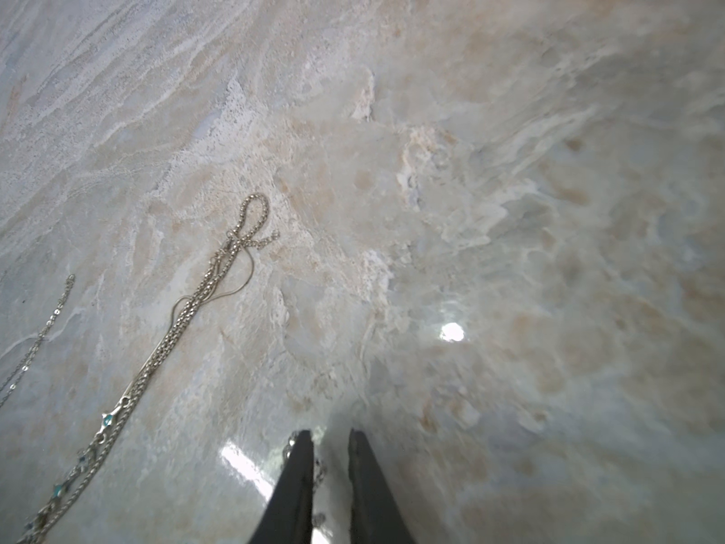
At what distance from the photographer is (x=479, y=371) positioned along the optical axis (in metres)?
0.099

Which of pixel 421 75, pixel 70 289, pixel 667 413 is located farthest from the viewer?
pixel 70 289

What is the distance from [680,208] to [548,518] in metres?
0.090

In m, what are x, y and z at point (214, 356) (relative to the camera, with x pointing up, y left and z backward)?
(-0.033, 0.063, -0.124)

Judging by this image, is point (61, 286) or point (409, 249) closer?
point (409, 249)

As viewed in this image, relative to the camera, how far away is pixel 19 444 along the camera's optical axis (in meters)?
0.139

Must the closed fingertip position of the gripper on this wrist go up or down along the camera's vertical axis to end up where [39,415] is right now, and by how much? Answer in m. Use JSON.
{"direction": "down", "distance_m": 0.018}

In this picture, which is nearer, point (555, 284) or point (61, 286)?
point (555, 284)

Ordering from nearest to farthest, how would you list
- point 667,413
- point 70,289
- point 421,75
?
point 667,413 → point 421,75 → point 70,289

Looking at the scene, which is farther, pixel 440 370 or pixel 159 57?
pixel 159 57

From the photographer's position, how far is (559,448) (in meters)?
0.090

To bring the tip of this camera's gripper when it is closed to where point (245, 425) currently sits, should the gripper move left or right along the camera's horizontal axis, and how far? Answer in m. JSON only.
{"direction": "left", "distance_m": 0.037}

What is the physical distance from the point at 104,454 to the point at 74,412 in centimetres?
3.1

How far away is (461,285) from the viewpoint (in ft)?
0.352

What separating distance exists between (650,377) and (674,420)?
0.010 meters

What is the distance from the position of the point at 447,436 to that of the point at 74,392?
173mm

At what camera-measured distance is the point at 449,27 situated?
0.136m

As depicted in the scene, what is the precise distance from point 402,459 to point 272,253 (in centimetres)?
8.7

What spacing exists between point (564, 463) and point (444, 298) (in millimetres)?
52

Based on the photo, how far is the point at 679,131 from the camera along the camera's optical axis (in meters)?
0.104

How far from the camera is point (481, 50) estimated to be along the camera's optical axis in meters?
0.129

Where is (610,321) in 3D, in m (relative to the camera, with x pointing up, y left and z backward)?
(-0.013, -0.071, -0.095)

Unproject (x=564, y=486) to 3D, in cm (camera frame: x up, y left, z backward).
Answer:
(-5.4, -5.4, -8.7)

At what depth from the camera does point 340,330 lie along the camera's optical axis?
113 mm

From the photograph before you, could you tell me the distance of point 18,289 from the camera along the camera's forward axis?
0.557ft

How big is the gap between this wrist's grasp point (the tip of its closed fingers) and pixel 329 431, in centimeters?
1.1

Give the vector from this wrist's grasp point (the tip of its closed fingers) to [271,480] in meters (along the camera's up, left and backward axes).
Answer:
(-0.018, 0.024, -0.010)
